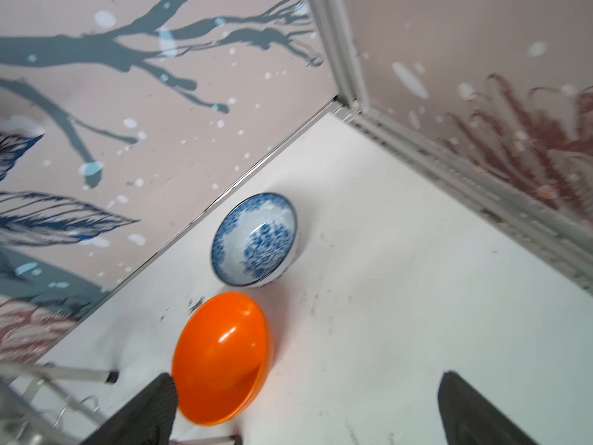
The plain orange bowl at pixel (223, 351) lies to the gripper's left.
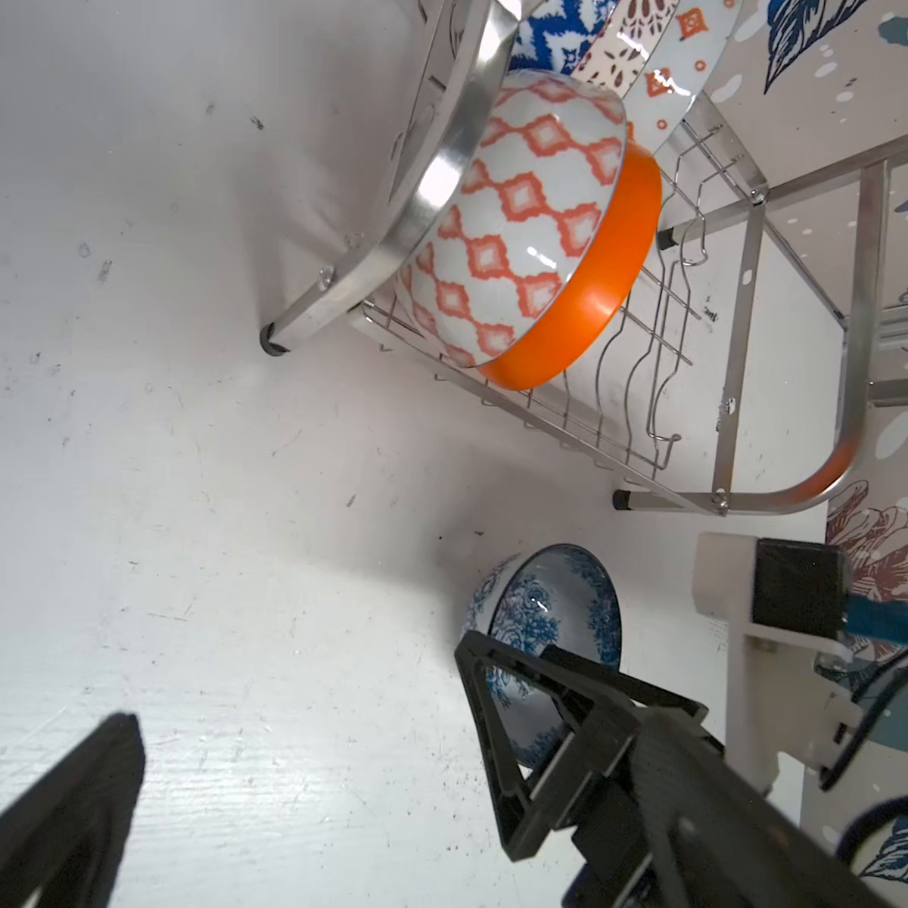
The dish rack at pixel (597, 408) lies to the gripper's right.
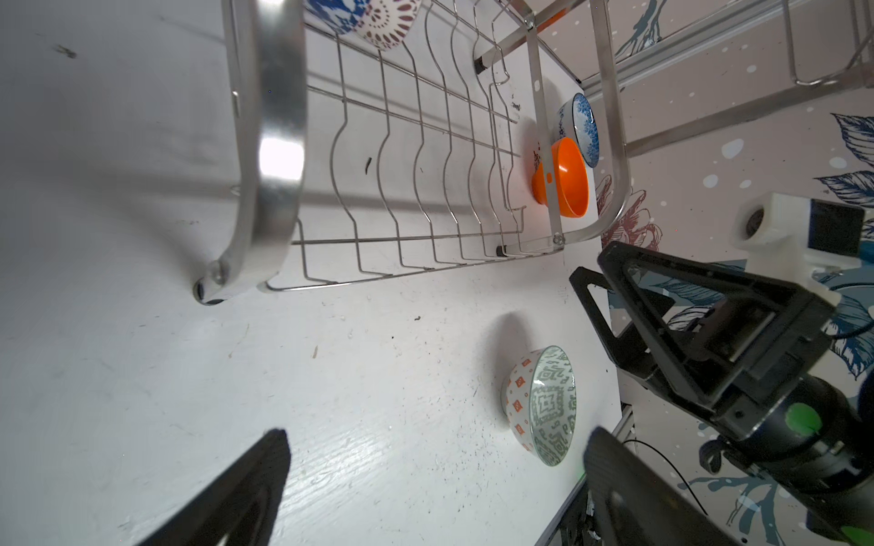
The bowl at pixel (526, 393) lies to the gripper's right.
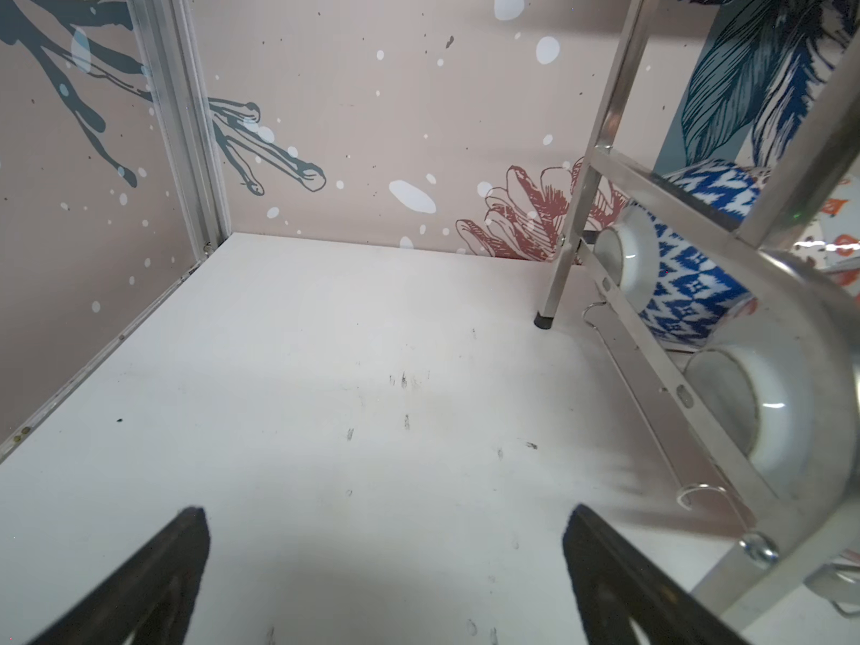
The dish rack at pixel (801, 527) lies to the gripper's right.
